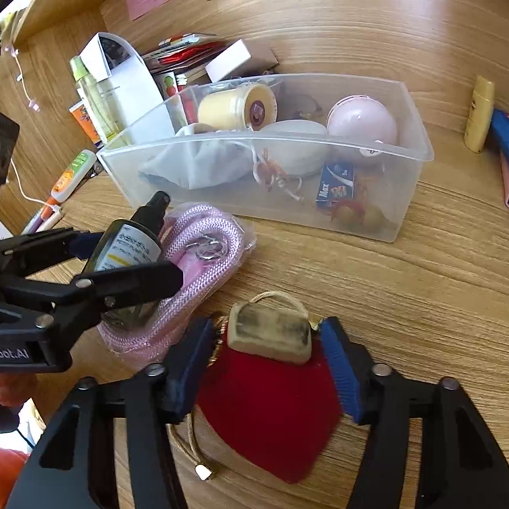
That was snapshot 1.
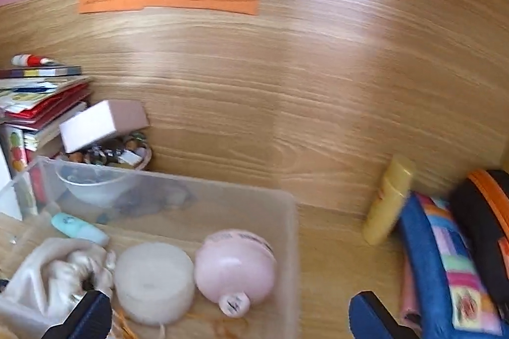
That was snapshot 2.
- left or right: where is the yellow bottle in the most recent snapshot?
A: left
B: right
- B
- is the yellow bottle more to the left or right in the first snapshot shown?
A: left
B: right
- A
